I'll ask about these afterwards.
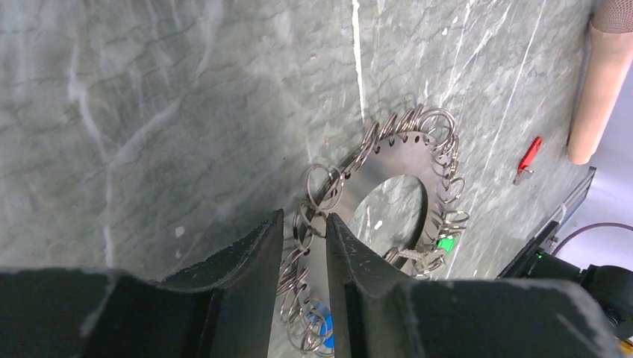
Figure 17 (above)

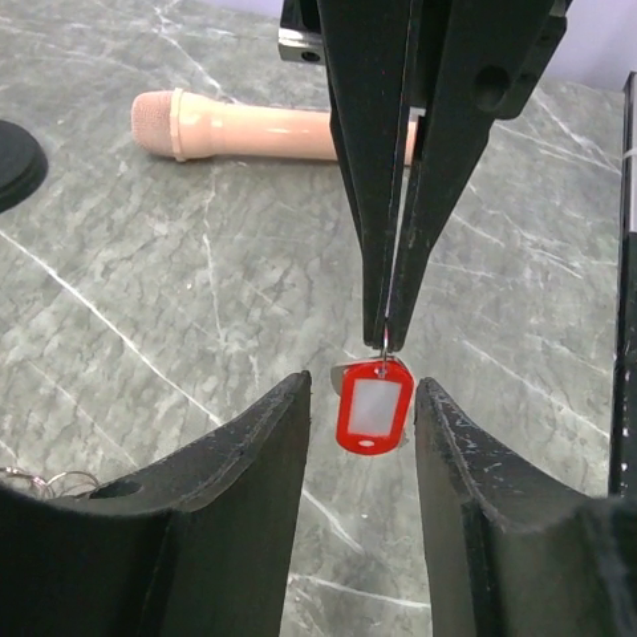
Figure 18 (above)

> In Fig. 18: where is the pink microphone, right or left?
left
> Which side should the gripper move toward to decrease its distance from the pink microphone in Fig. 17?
right
